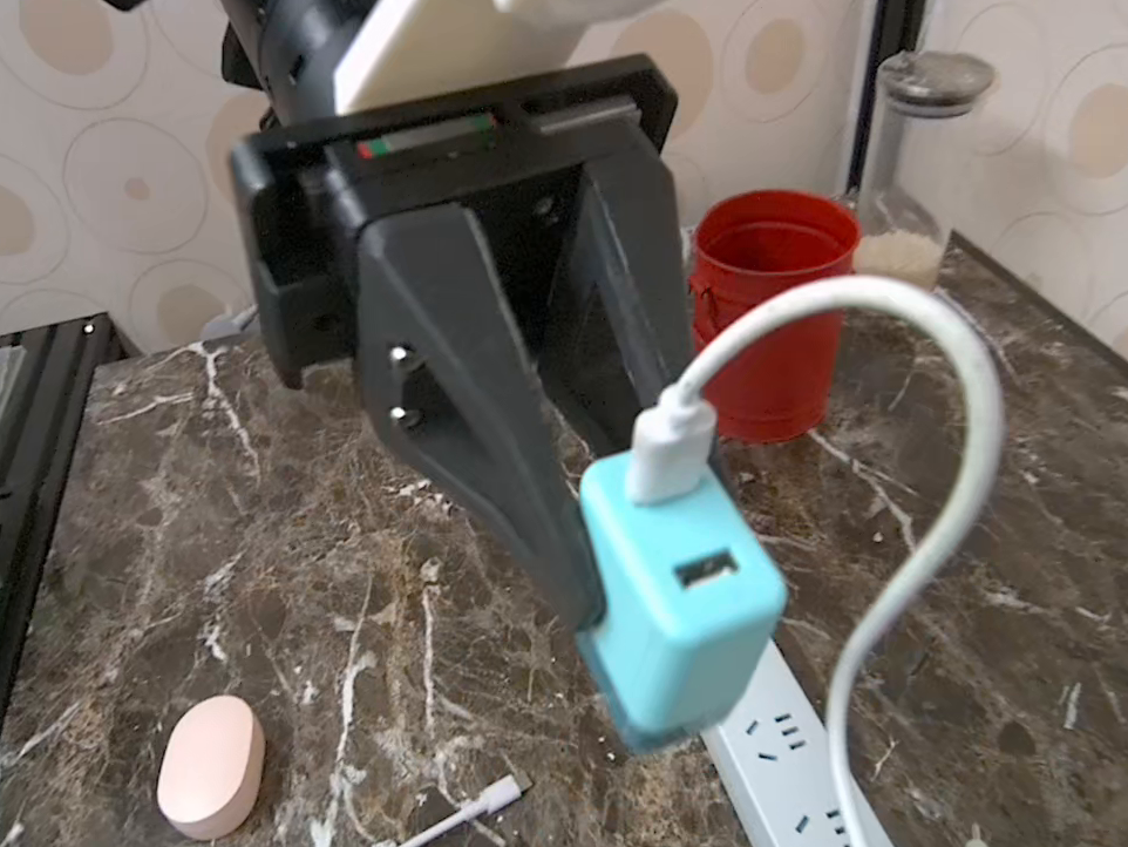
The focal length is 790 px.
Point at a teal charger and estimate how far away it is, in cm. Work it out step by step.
Pixel: (694, 587)
Edges: (608, 458), (727, 713)
Span in pixels = sqrt((727 - 608)^2 + (713 - 458)^2) = 281 px
Real span ≈ 5.1 cm
Distance from the camera = focal length * real span / span in pixels = 790 * 5.1 / 281 = 14.3 cm
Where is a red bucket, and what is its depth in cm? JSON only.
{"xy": [780, 239], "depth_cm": 50.4}
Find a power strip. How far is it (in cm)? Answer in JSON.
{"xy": [773, 743], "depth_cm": 33.5}
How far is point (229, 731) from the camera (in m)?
0.370
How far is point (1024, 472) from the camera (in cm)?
47.1
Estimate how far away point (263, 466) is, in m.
0.535
